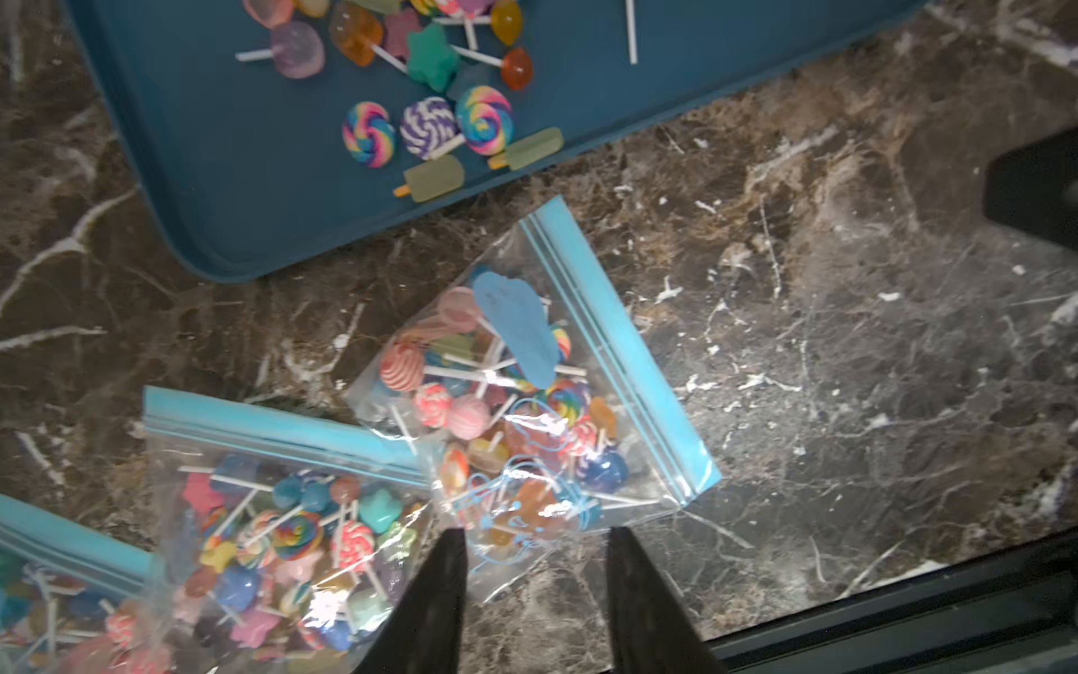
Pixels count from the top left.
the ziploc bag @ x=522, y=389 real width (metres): 0.127
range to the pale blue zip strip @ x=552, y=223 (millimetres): 187
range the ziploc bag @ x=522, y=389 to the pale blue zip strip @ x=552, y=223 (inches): 3.1
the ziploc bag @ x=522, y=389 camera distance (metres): 0.177
